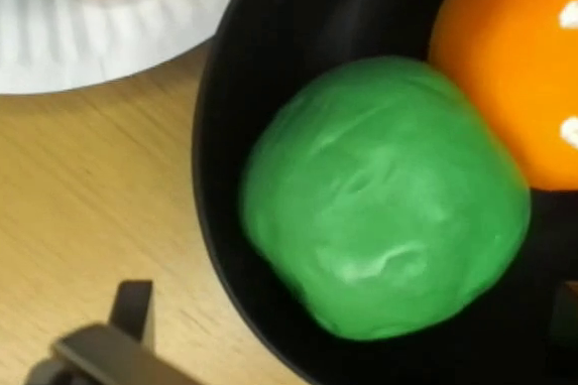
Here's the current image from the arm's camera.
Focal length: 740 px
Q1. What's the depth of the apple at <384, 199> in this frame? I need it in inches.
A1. Roughly 7.3 in.

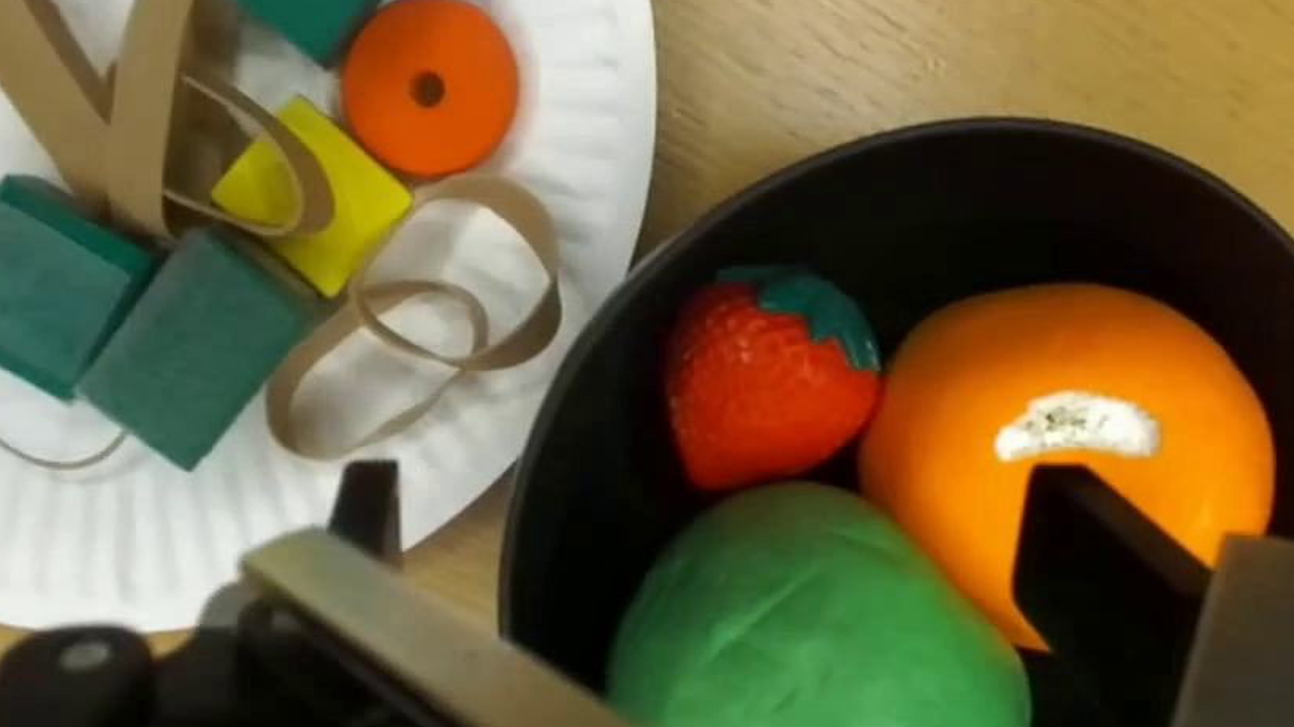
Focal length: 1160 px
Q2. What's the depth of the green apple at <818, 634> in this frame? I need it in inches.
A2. Roughly 7.8 in.

